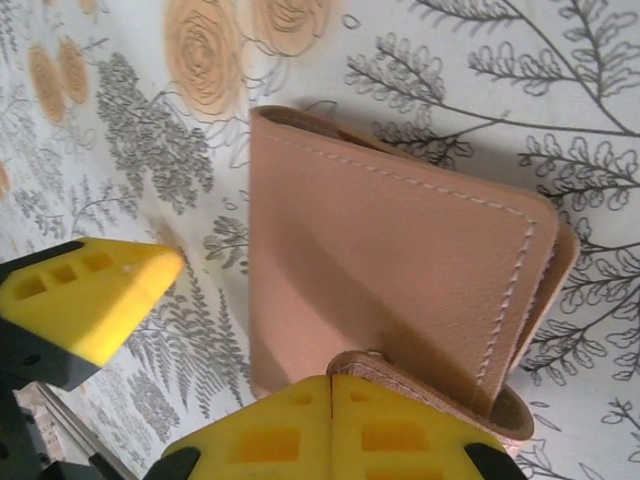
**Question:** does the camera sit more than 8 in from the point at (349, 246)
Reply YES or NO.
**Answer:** NO

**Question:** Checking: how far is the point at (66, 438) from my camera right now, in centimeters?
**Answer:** About 59.6 cm.

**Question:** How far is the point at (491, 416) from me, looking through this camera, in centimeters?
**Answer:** Roughly 8.2 cm.

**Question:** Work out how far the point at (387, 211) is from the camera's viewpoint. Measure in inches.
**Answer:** It's roughly 3.1 in from the lens.

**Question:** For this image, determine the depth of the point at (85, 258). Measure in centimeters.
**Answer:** It's 16.6 cm away.

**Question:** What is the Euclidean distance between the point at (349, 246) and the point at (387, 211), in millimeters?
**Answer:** 13 mm

